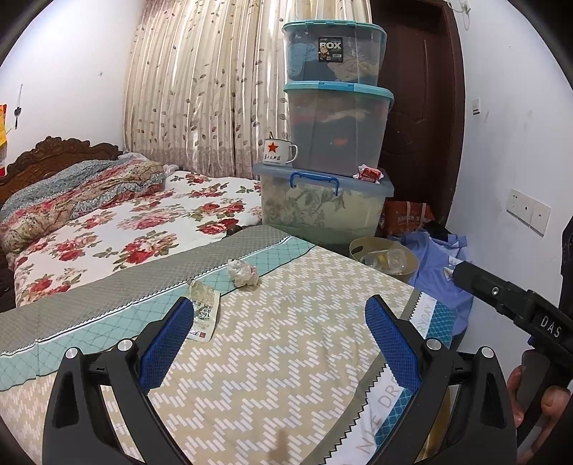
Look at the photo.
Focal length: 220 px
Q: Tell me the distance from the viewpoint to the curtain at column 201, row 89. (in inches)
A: 51.0 inches
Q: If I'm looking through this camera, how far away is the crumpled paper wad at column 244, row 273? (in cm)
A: 38.7 centimeters
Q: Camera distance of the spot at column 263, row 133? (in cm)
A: 130.3 centimeters
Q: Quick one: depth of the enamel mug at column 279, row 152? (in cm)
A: 67.6 centimeters
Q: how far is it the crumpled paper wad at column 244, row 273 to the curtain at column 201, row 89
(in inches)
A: 62.7 inches
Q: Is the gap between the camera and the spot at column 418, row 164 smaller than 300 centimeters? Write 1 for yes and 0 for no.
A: 1
